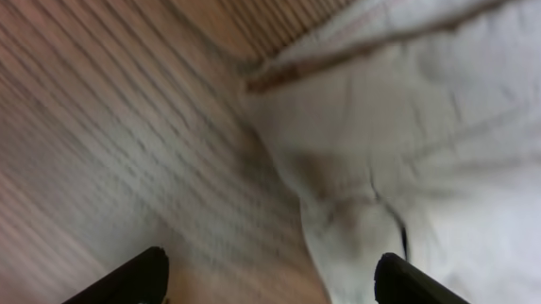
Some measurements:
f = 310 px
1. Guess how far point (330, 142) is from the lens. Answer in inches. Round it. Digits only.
5
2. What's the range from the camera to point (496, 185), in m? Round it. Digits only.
0.13
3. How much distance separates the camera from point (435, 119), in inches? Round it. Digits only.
5
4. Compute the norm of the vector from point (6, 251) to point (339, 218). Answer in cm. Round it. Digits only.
16
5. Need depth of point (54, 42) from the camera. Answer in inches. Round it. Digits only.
5
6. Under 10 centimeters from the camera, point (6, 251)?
No
